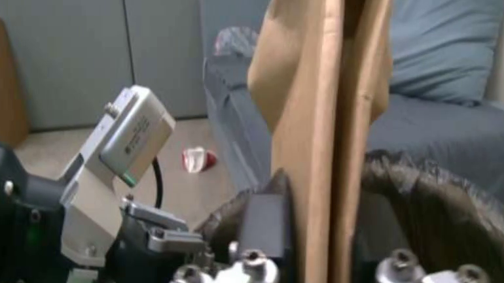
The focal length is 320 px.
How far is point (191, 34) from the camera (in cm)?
174.4
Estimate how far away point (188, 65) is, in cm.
178.6
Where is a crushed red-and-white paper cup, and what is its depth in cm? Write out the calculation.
Location: (198, 159)
Edge pixels: (182, 160), (216, 160)
Span in the image = 216 - 182 = 34 px
True span ≈ 13.7 cm
Distance from the camera = focal length * true span / span in the image = 320 * 13.7 / 34 = 128.9 cm
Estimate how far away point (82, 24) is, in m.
1.58
